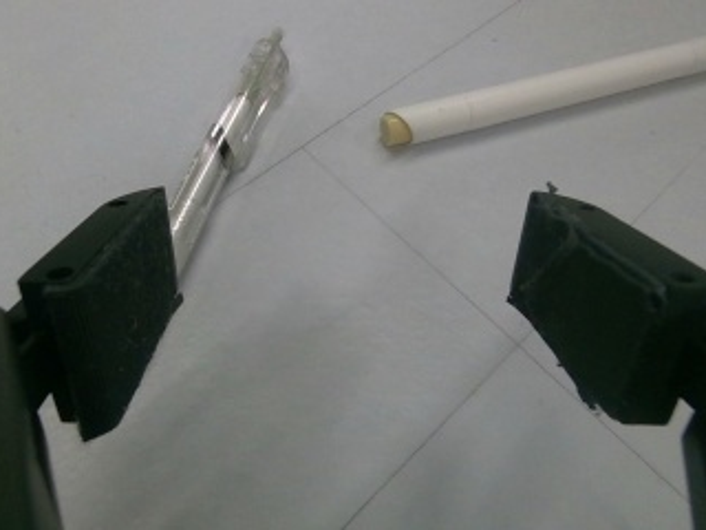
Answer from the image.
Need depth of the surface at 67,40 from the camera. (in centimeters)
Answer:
17.6 cm.
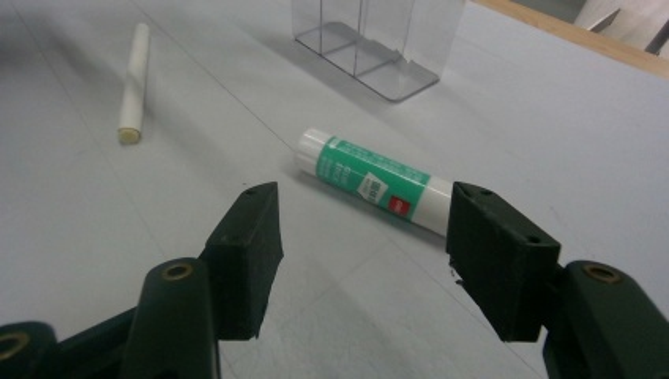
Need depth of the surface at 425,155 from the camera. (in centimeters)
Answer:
21.6 cm.
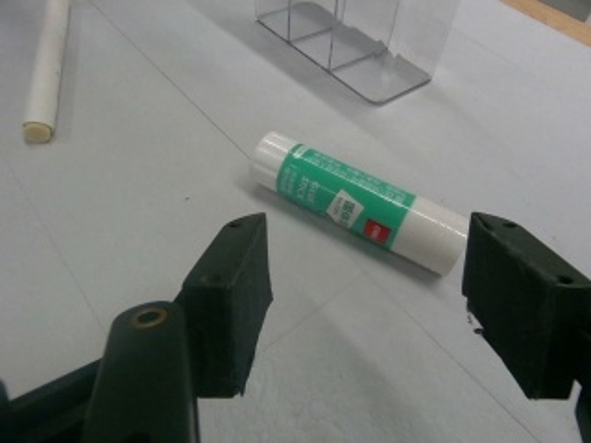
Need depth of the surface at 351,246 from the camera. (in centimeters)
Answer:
17.5 cm.
